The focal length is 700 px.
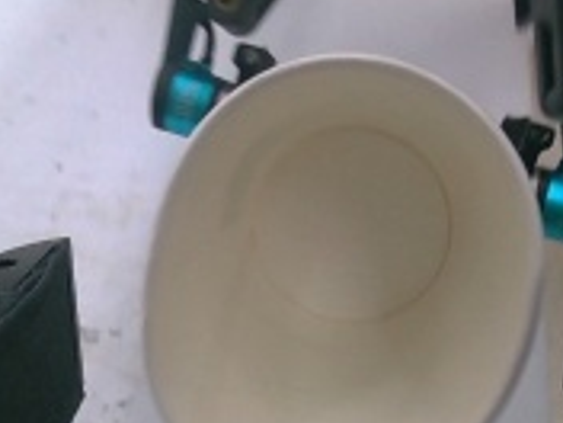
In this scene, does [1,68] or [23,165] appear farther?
[1,68]

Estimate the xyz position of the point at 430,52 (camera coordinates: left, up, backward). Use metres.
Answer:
(-0.070, 0.074, -0.337)

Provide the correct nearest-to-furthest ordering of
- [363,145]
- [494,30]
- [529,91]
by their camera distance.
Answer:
[363,145], [529,91], [494,30]

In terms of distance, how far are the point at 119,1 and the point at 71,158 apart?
0.10 meters

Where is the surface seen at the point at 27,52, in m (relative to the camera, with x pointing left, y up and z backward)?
(0.123, 0.076, -0.341)

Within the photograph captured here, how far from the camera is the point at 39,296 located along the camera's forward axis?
0.294 feet

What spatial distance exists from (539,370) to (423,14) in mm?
191

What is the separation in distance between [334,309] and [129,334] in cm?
12.4

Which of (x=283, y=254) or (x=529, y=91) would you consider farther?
(x=529, y=91)

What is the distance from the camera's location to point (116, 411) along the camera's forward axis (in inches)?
9.08

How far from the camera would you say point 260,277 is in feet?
0.46

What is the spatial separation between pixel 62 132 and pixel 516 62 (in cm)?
21.0

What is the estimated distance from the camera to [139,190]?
0.29 m

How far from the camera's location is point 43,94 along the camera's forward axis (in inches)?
12.75

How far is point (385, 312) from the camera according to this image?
0.475 ft

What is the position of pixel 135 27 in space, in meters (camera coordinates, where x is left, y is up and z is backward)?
(0.072, 0.090, -0.350)

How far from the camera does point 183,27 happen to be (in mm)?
158

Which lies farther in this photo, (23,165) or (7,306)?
(23,165)

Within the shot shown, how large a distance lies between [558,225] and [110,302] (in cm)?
16.5

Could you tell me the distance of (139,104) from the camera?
319 millimetres

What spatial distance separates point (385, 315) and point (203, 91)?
0.06 metres

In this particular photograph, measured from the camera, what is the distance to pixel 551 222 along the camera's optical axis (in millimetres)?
151

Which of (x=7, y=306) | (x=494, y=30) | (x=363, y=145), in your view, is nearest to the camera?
(x=7, y=306)
